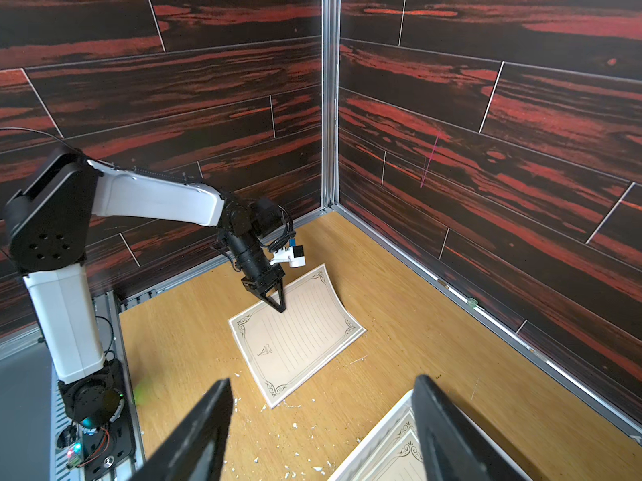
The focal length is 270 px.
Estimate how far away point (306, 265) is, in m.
0.786
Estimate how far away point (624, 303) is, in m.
0.433
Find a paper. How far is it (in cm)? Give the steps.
Pixel: (287, 343)
Edges: (248, 365), (343, 308)
Size in pixels = sqrt((343 - 248)^2 + (365 - 308)^2) = 111 px
Real size ≈ 25.4 cm
Depth = focal length * real size / size in pixels = 270 * 25.4 / 111 = 61.8 cm
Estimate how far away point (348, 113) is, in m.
0.801
